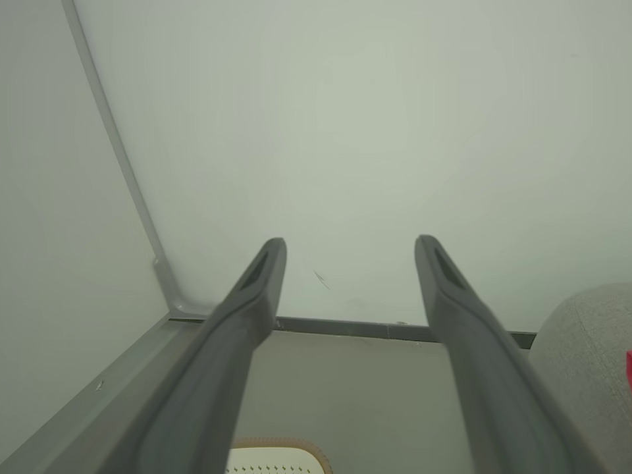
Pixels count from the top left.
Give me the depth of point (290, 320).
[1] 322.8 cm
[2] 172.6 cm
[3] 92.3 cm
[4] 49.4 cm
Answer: 3
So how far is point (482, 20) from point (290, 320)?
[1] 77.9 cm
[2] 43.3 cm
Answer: 1
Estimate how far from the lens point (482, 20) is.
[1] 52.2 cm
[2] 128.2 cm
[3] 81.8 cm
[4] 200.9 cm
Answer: 1
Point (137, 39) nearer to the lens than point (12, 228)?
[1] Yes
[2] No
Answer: 2
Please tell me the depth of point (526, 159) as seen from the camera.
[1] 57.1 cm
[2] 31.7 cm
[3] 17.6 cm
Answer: 1
